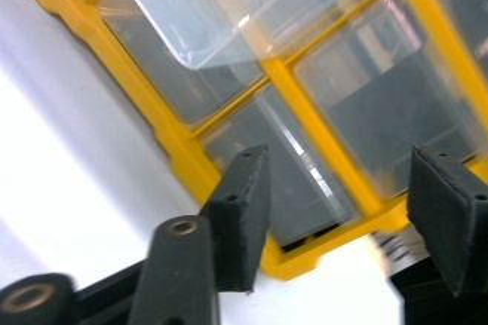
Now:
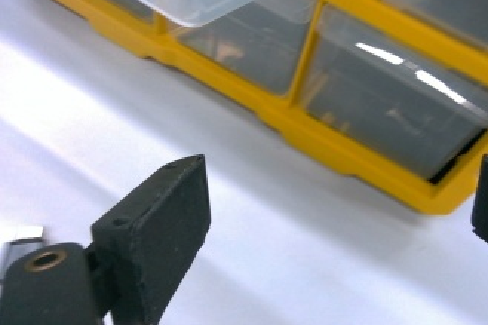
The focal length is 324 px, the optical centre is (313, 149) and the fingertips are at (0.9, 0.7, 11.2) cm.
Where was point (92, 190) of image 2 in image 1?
out of view
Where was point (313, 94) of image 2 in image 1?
[215, 135]
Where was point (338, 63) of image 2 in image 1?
[253, 124]
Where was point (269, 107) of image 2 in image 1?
[171, 130]
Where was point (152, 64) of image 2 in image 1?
[56, 22]
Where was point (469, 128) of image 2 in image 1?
[326, 219]
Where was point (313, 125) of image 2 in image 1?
[205, 163]
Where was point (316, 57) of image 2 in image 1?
[237, 111]
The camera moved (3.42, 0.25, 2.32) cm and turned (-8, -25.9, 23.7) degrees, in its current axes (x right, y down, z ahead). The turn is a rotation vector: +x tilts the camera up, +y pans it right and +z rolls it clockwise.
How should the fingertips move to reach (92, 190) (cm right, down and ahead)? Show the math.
Match in image 1: out of view, so can't triangulate
Depth by eye ≈ 18.1 cm
Right of the camera ≈ -12.5 cm
Down from the camera ≈ 2.3 cm
From the fingertips = (right, down, depth) - fingertips = (-12.5, 2.3, 18.1) - (0.9, 0.7, 11.2) = (-13.4, 1.6, 6.9) cm
Between the fingers? no
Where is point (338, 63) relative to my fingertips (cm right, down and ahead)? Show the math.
Match in image 1: (253, 124)
Lens distortion: small
Without the rotation = (253, 124) rotated by (8, 25.9, -23.7) degrees = (383, 74)
Parallax in x = 383 - 338 = 45 px
Pixels from centre = 383 - 313 = 70 px
Depth = (focal length × move right - pixels from centre × move ahead) / parallax = (324 × 3.42 - 70 × 2.32) / 45 = (1108.08 - 162.4) / 45 = 945.68 / 45 = 21.0 cm
Right of the camera = (x - centre x) × depth / focal length = (338 - 313) × 21.0 / 324 = 1.6 cm
Down from the camera = (y - centre y) × depth / focal length = (63 - 149) × 21.0 / 324 = -5.6 cm
From the fingertips = (right, down, depth) - fingertips = (1.6, -5.6, 21.0) - (0.9, 0.7, 11.2) = (0.7, -6.3, 9.8) cm
Between the fingers? no
